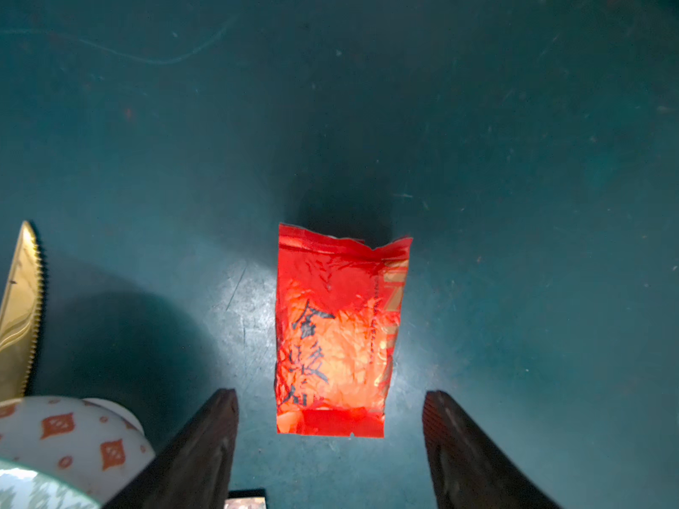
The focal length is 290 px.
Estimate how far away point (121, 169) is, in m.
0.122
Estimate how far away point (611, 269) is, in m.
0.142
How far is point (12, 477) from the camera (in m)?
0.090
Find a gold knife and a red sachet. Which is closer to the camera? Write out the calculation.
Gold knife: at (11, 352), depth ≈ 14.0 cm
Red sachet: at (340, 281), depth ≈ 11.3 cm
Compare the depths: 11.3 < 14.0
Answer: red sachet
